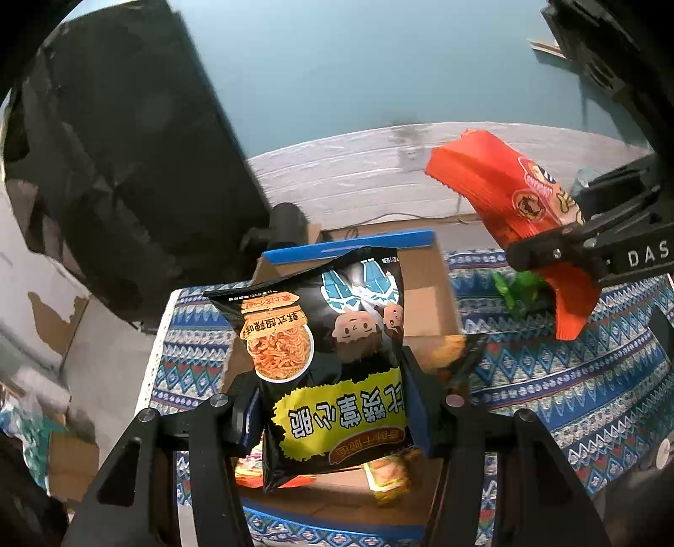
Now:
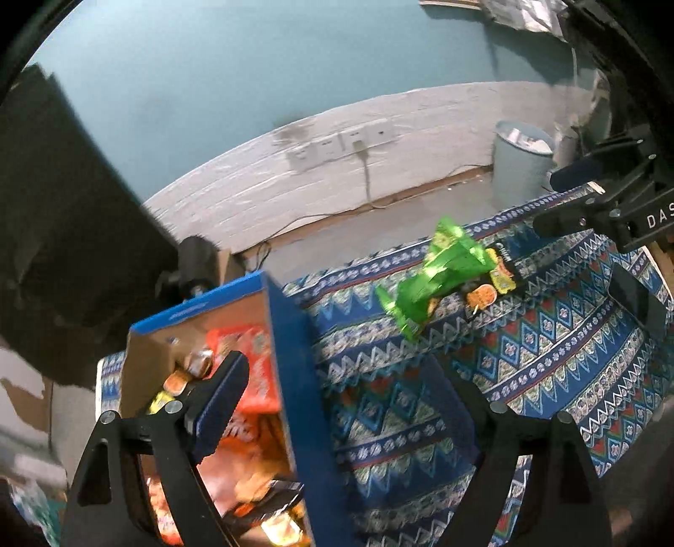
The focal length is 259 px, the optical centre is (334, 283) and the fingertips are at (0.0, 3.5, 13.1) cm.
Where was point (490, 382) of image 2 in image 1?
[579, 360]
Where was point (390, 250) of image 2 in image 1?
[503, 249]
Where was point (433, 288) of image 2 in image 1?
[541, 280]
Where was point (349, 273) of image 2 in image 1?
[474, 257]
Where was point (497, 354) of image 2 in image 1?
[584, 342]
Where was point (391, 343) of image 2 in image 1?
[501, 317]
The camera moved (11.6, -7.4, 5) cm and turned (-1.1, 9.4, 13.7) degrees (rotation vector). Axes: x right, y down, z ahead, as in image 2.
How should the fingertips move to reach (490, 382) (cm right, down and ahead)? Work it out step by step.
Match in image 1: (579, 360)
Lens distortion: too large to triangulate
Depth by eye ≈ 23.5 cm
Right of the camera ≈ 17.4 cm
Down from the camera ≈ 11.0 cm
From the fingertips = (right, down, depth) − fingertips = (17.4, 11.0, 23.5) − (0.0, 3.5, 13.1) = (17.4, 7.5, 10.4) cm
Would closing now pinch that exact spot? no
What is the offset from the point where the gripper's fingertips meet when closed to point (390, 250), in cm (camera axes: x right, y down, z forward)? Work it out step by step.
Match in image 1: (503, 249)
Lens distortion: too large to triangulate
Depth by eye ≈ 33.5 cm
Right of the camera = (x − centre x) × depth / focal length = (390 − 334) × 33.5 / 259 = 7.2 cm
Down from the camera = (y − centre y) × depth / focal length = (250 − 283) × 33.5 / 259 = -4.3 cm
From the fingertips = (right, down, depth) − fingertips = (7.2, -4.3, 33.5) − (0.0, 3.5, 13.1) = (7.2, -7.8, 20.4) cm
Would closing now pinch that exact spot? no
